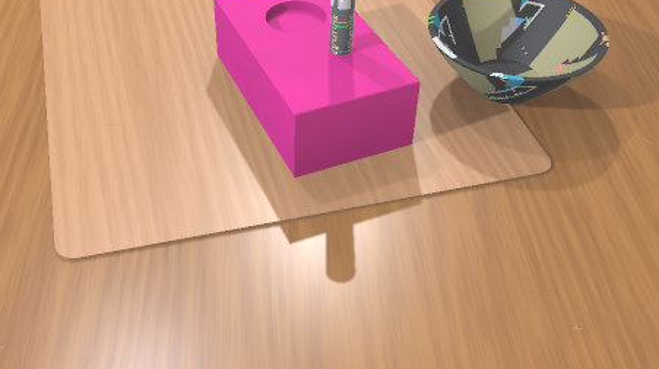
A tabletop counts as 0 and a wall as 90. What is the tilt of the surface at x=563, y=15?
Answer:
about 57°
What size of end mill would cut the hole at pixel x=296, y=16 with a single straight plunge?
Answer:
about 32 millimetres
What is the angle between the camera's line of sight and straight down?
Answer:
about 47°
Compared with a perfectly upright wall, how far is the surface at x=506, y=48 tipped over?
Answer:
about 42°
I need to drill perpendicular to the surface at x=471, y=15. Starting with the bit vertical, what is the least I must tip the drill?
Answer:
about 53°
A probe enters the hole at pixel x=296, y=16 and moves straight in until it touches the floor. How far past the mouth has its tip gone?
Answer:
about 5 millimetres
